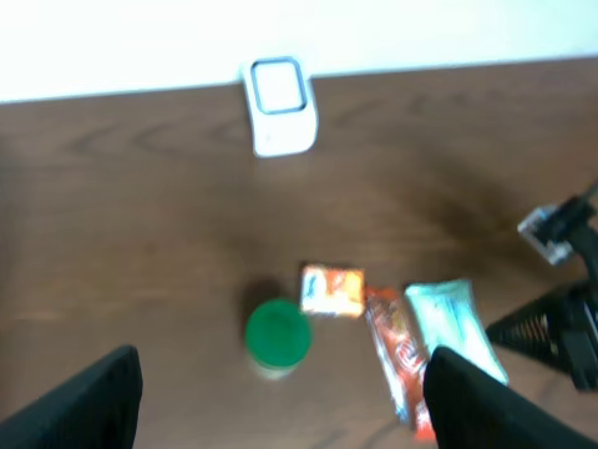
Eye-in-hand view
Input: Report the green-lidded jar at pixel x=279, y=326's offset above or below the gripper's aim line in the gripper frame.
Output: 7.6 inches down
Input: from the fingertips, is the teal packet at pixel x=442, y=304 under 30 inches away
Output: Yep
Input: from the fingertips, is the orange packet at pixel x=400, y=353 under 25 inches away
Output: Yep
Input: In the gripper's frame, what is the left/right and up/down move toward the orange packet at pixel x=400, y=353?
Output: 5.4 inches right and 10.5 inches down
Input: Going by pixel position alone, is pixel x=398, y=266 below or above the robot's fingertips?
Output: Above
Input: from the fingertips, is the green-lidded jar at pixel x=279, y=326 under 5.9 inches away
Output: Nope
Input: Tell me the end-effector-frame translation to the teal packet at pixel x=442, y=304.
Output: 7.7 inches right, 9.0 inches down and 12.7 inches forward
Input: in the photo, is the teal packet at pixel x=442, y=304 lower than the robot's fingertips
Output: Nope
